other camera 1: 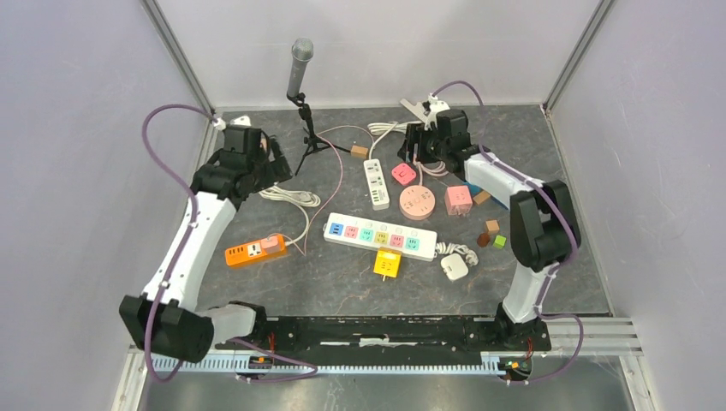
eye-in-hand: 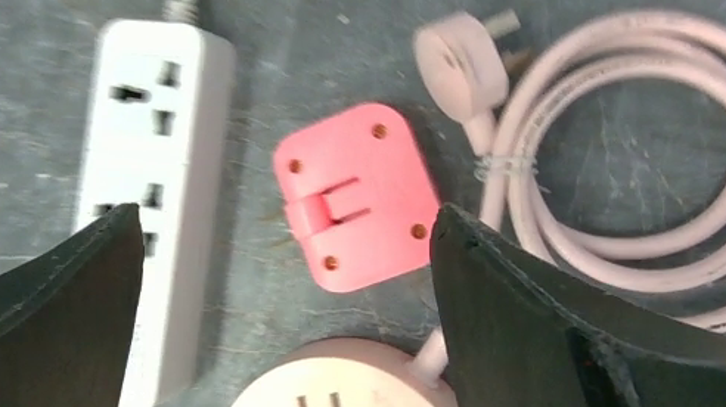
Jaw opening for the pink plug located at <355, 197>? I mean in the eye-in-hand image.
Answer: approx. 5.8 centimetres
